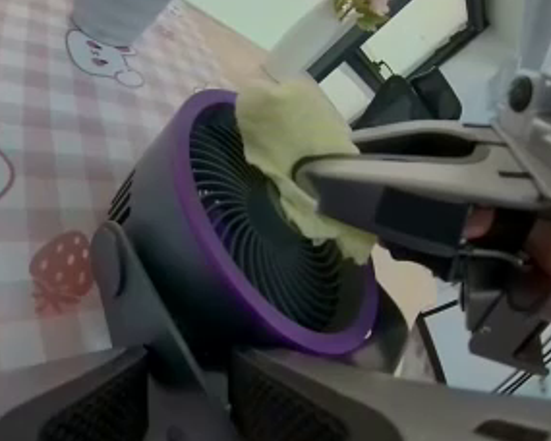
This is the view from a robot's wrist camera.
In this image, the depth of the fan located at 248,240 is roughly fifteen centimetres.
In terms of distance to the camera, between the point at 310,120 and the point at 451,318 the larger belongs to the point at 451,318.
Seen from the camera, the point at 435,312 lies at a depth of two hundred fifty-seven centimetres.
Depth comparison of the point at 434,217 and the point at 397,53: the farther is the point at 397,53.
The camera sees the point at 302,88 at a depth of thirteen centimetres.
